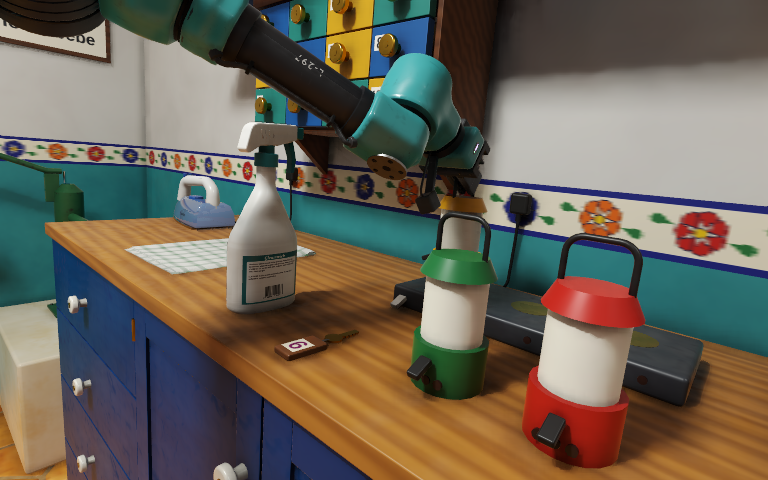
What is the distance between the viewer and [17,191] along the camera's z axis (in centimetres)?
172.9

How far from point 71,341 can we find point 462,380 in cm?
108.3

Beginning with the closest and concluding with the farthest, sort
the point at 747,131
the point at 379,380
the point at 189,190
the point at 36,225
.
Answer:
the point at 379,380 → the point at 747,131 → the point at 189,190 → the point at 36,225

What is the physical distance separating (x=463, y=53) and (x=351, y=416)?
65.0 cm

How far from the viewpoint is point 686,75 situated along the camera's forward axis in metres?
0.635

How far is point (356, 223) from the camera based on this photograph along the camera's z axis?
1.129 meters

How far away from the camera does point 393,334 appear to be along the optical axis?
22.44 inches

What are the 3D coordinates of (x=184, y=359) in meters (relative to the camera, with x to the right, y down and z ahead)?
(-0.284, 0.170, 0.599)

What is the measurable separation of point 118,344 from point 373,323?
1.764ft

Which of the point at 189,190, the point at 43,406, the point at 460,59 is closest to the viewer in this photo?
the point at 460,59

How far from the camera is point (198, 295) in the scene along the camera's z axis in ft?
2.160

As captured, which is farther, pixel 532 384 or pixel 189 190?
pixel 189 190

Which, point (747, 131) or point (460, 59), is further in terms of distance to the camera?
point (460, 59)

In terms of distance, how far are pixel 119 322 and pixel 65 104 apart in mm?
1513

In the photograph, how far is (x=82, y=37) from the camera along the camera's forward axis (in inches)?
70.28

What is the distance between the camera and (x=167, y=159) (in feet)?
6.235

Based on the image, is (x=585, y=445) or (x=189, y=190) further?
(x=189, y=190)

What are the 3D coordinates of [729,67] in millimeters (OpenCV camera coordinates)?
(493, -246, 601)

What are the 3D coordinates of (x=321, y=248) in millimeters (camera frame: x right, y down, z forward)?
(-159, 22, 1070)

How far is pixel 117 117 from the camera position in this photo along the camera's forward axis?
1.944m

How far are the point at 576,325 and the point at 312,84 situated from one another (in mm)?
342

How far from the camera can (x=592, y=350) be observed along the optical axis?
0.329m

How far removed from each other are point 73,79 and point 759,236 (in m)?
2.316
